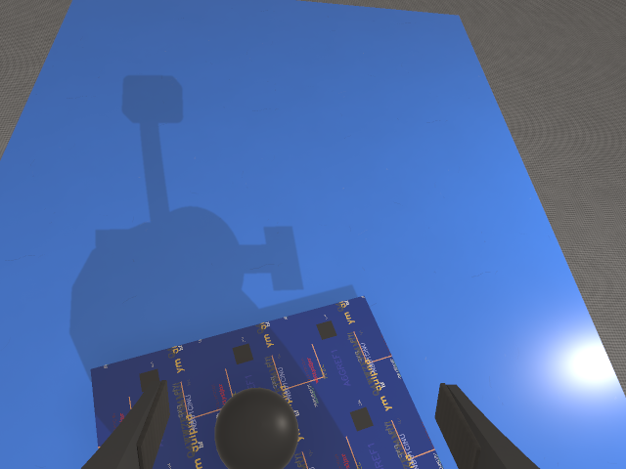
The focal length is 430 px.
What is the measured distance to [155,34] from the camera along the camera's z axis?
0.590 meters

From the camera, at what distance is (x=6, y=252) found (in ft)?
1.242

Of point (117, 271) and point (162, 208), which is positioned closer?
point (117, 271)

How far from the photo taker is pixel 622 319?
138.7 cm

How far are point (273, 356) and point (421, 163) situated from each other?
1.012 feet

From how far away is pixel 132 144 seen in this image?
1.558ft

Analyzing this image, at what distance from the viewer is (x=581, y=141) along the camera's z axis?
1.835 meters

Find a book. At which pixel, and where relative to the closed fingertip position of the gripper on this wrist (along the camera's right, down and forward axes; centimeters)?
[291,362], offset (-1.4, 4.1, 18.4)

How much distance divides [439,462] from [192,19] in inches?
24.91

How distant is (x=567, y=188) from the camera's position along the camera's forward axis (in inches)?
65.69

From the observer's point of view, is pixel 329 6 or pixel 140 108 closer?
pixel 140 108

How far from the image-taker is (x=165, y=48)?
1.893 feet

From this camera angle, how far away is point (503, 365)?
0.407 m

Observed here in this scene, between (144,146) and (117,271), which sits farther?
(144,146)

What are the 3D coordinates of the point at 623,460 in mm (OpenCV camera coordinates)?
(255, 188, 380)

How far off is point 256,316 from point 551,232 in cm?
34.7

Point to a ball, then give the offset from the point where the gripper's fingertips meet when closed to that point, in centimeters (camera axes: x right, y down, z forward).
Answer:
[256, 431], offset (-3.1, 5.9, 9.9)

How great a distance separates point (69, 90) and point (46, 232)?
0.687 ft

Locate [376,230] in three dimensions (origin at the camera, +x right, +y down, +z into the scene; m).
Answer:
(0.066, -0.004, 0.467)
